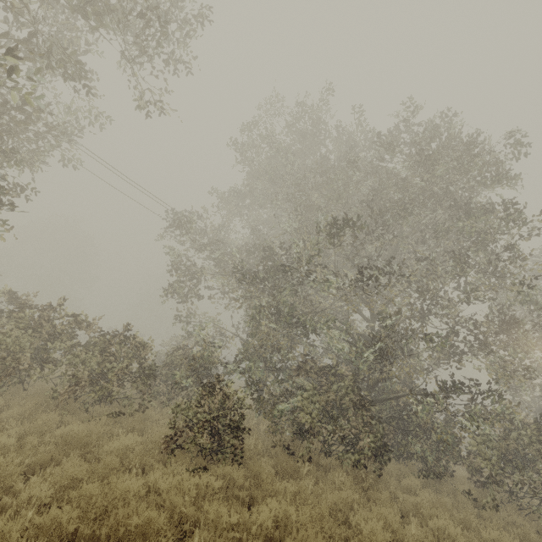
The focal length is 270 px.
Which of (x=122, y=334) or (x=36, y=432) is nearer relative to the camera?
(x=36, y=432)

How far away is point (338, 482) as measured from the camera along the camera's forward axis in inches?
278

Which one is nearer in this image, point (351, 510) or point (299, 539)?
point (299, 539)

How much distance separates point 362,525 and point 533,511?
21.4 ft

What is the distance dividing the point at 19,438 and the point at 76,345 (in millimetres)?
3880

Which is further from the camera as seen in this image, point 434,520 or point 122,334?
point 122,334

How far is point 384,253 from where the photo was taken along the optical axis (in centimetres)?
1287

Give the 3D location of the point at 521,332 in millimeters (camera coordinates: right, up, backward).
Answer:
(7590, -1862, -8219)

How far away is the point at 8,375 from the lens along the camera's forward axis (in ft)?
25.2

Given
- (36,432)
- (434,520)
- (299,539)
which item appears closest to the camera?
(299,539)

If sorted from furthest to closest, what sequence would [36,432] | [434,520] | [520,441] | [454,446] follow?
[454,446] > [520,441] > [36,432] > [434,520]

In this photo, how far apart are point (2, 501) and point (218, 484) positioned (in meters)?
3.47

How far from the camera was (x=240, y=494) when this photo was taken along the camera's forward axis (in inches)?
238

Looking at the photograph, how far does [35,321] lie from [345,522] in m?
10.6

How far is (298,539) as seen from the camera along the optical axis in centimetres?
431

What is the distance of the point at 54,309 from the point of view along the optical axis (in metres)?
9.35

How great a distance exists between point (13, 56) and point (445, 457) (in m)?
16.1

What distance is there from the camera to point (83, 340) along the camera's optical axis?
106 feet

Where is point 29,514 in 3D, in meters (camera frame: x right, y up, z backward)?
(-3.46, -3.49, -3.88)

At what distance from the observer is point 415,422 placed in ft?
33.8

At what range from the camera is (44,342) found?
9.37 meters

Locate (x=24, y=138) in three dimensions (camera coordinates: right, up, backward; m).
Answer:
(-7.77, 4.18, -8.55)

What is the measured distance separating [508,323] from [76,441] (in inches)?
495
